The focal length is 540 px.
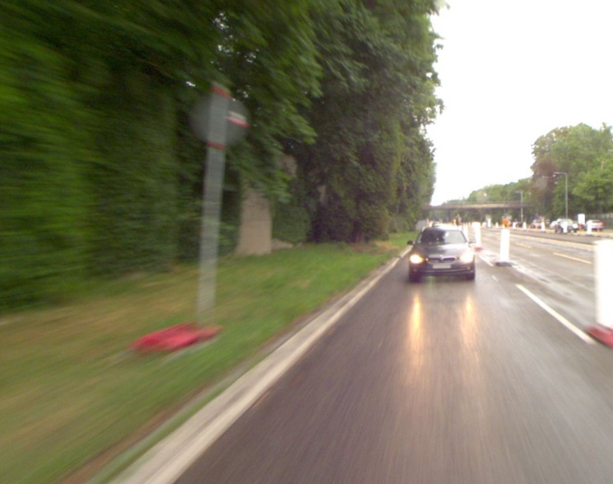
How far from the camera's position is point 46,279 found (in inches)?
311

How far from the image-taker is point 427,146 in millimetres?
60473

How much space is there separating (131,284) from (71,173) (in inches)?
151

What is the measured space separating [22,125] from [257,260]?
38.6ft

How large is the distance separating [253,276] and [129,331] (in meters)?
6.33

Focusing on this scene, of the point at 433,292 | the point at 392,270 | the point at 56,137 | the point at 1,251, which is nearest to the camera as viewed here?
the point at 1,251

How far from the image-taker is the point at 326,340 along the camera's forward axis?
26.2 feet

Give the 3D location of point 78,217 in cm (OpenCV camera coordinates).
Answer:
(-293, -35, 836)

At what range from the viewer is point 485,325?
857 cm

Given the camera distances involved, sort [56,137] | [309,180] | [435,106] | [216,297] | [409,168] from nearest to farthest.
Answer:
[56,137] < [216,297] < [309,180] < [409,168] < [435,106]

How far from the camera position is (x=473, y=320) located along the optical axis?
29.7 ft

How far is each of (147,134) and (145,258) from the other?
8.23 feet

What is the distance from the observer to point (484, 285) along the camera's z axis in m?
13.7

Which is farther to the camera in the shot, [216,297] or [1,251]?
[216,297]

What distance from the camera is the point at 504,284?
44.8 feet

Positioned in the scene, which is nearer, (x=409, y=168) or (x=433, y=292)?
(x=433, y=292)

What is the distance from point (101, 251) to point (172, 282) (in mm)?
1727

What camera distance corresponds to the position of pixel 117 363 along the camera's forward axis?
6.12 metres

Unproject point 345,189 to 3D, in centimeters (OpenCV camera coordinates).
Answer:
(238, -284, 2918)

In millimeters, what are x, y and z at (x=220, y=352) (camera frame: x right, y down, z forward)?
(-827, 1213, 6370)

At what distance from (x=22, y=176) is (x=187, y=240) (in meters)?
7.81

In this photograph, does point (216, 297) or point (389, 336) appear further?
point (216, 297)

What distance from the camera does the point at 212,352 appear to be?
20.9 ft
